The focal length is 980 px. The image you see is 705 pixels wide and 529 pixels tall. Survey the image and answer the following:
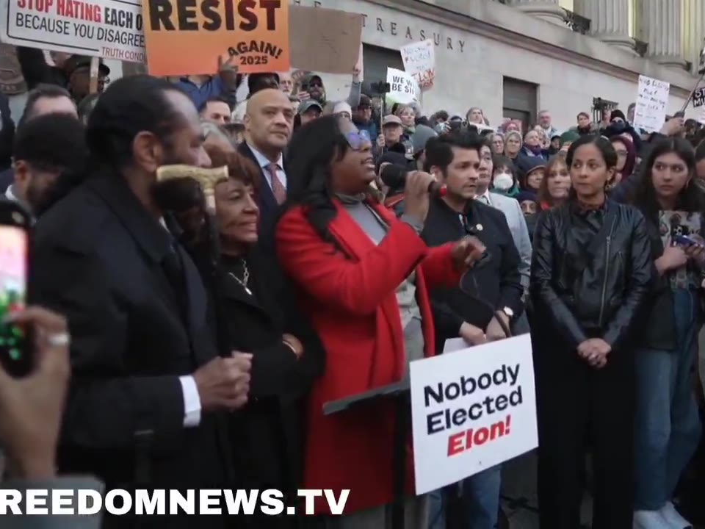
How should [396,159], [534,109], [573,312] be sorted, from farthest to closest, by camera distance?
[534,109]
[396,159]
[573,312]

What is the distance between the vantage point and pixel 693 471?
5.94m

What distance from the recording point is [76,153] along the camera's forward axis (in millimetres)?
3253

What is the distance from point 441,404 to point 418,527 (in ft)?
2.12

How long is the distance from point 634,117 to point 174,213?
33.1 feet

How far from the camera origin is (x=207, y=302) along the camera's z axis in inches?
114

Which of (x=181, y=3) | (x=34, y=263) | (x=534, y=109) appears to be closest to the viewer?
(x=34, y=263)

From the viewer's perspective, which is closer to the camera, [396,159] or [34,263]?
[34,263]

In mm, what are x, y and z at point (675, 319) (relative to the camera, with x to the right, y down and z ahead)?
(1828, 309, 5520)

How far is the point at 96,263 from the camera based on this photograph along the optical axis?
7.91ft

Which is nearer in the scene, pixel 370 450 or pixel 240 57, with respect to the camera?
pixel 370 450

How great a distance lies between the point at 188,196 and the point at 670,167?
368 cm

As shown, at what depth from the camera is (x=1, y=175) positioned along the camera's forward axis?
4.54 metres

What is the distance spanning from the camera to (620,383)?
5.14 m

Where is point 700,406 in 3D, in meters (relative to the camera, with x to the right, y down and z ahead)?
(2.15, 0.88, 6.03)

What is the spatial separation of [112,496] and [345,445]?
1215 mm

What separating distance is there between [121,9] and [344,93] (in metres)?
6.75

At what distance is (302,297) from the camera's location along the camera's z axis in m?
3.70

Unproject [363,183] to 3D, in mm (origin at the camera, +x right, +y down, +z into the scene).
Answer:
(41, -312, 3791)

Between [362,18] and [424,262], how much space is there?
14.2 feet

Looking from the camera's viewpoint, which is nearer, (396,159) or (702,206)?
(702,206)

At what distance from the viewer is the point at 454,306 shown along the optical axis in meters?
4.74

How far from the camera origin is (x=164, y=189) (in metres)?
2.69
